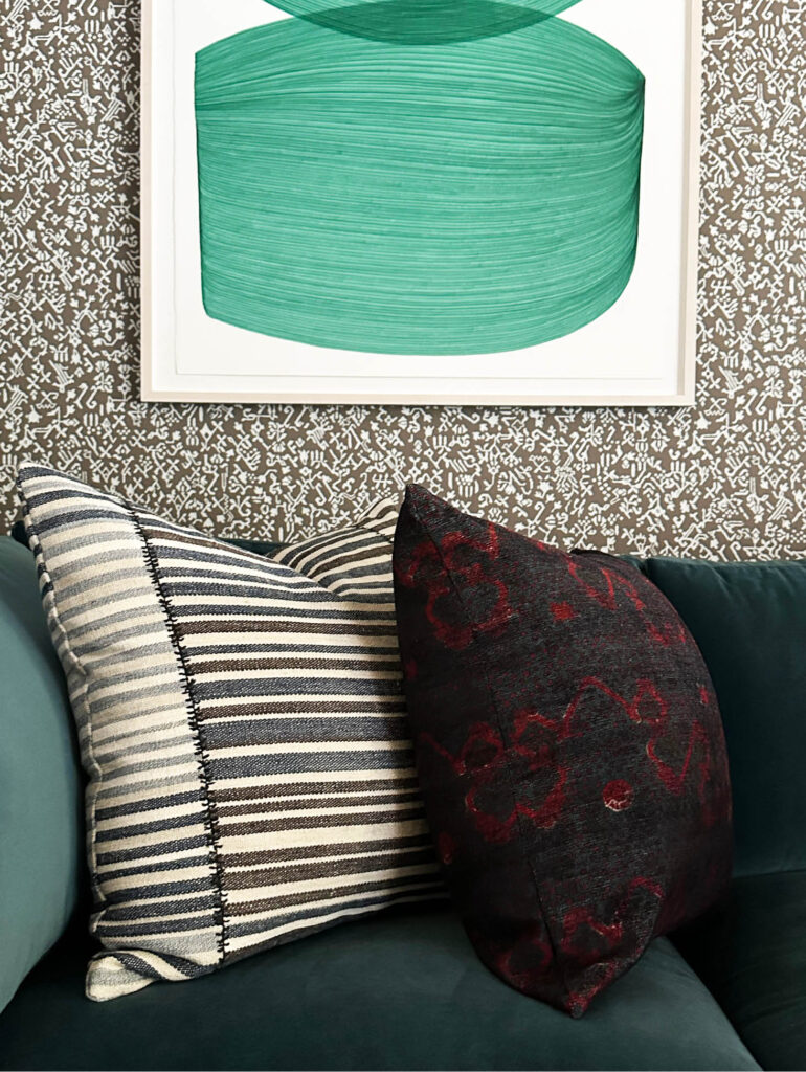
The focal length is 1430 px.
Question: Would you mind estimating how wide the striped pillow near 228,731 is?
Answer: about 1.5 ft

Question: Work out how long the dark red patterned pillow near 557,749 is.
Answer: about 1.6 ft

